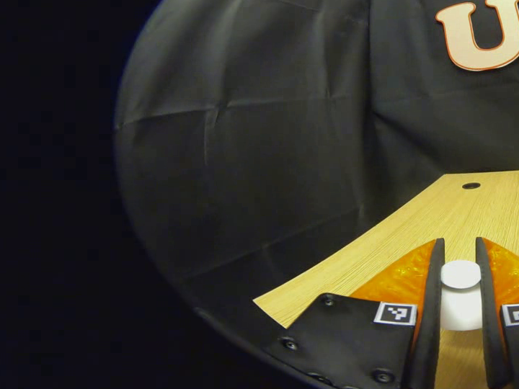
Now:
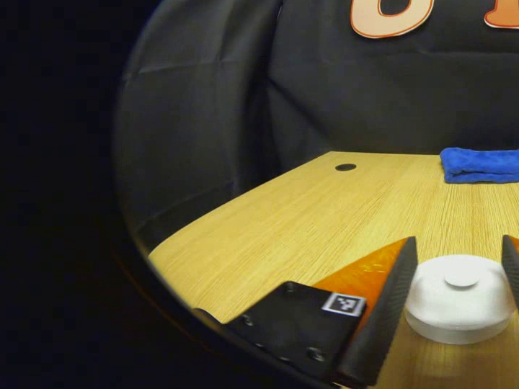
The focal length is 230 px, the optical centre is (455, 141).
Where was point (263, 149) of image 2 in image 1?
[380, 176]
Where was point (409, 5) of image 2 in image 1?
[503, 39]
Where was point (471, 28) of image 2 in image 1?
out of view
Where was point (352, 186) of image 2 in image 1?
[491, 199]
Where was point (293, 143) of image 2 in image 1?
[404, 169]
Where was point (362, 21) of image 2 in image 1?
[461, 55]
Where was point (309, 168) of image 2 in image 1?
[438, 190]
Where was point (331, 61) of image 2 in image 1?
[438, 93]
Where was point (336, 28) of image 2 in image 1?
[435, 62]
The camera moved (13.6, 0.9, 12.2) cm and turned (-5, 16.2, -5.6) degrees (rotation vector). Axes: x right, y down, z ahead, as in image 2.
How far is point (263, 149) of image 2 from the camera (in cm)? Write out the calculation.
In image 1: (380, 176)
Lens distortion: too large to triangulate
Estimated depth: about 57.1 cm
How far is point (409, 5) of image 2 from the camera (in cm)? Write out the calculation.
In image 1: (503, 39)
Lens distortion: too large to triangulate
Estimated depth: about 54.8 cm
